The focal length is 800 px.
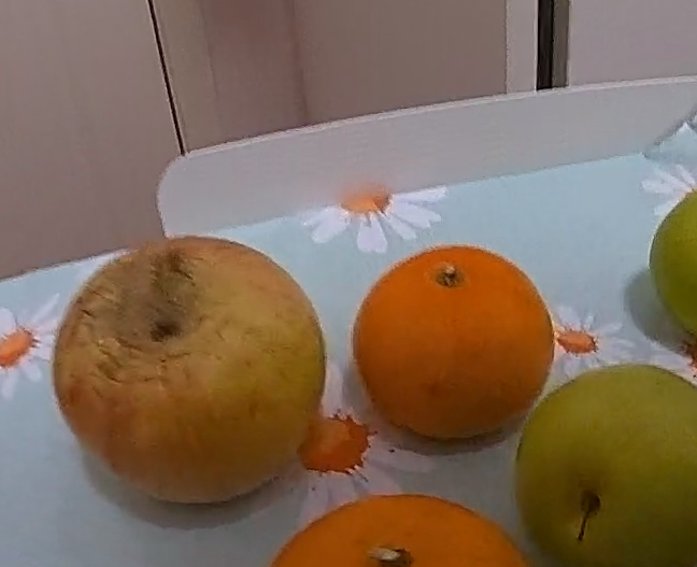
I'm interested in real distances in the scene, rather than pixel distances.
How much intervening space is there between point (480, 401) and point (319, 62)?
0.85 meters

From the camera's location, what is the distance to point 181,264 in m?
0.20

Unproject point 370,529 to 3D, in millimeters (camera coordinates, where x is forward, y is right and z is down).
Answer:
(150, 4, 47)

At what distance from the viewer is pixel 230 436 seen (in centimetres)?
18.7

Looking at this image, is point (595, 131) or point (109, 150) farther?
point (109, 150)

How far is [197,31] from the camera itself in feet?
3.70

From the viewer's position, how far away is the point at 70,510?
0.719 ft

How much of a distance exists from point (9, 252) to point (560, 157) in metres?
1.11

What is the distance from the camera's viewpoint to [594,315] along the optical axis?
26.9 cm

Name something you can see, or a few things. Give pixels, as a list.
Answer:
- daisy-print tablecloth [95,462]

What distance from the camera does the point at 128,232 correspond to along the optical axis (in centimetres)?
129.0

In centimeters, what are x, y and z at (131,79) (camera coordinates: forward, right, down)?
(114.6, -31.9, -31.2)

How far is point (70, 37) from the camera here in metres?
1.08

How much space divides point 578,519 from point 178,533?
0.356 ft

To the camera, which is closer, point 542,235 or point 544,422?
point 544,422

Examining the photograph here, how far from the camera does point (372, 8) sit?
0.66 metres

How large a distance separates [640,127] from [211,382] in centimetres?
25.0

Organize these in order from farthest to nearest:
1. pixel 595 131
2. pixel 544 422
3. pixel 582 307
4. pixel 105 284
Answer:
pixel 595 131, pixel 582 307, pixel 105 284, pixel 544 422
